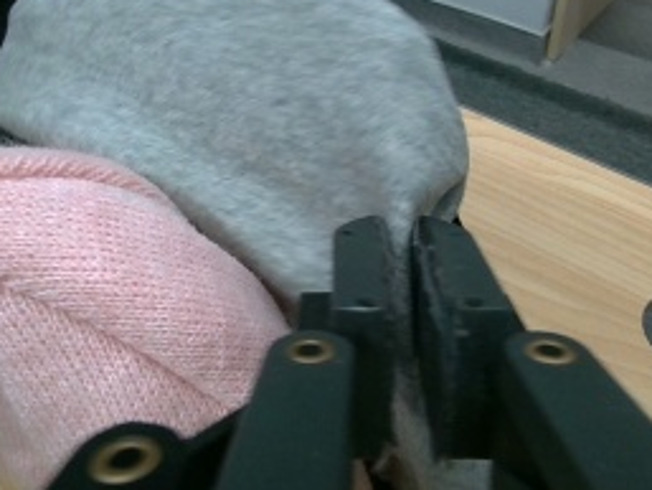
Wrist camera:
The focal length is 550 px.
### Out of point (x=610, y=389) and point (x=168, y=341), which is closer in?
Point (x=610, y=389) sits closer.

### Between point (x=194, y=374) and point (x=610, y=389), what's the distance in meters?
They're about 0.057 m apart.

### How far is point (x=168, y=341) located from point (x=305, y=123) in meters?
~0.066 m

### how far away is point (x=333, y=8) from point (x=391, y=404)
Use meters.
I'd say 0.113 m.

